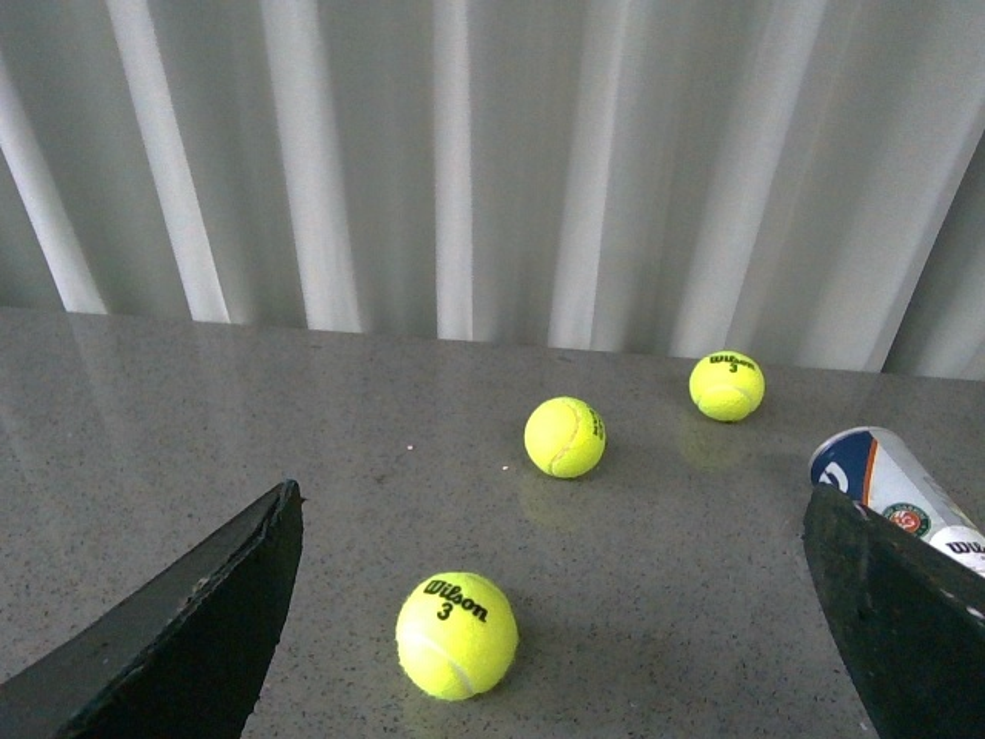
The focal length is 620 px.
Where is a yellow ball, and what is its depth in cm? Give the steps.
Pixel: (727, 377)
Endpoints: (690, 385), (764, 385)
Apparent size = 764 - 690 = 74 px
True size ≈ 6.8 cm
Distance = focal length × true size / apparent size = 620 × 6.8 / 74 = 57.0 cm
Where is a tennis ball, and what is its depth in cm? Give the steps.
Pixel: (456, 624)
Endpoints: (396, 636), (517, 636)
Apparent size = 517 - 396 = 121 px
True size ≈ 6.8 cm
Distance = focal length × true size / apparent size = 620 × 6.8 / 121 = 34.8 cm
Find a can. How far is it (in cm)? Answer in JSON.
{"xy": [867, 461], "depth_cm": 40.8}
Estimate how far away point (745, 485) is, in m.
0.524
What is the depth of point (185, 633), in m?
0.068
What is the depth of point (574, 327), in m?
0.708
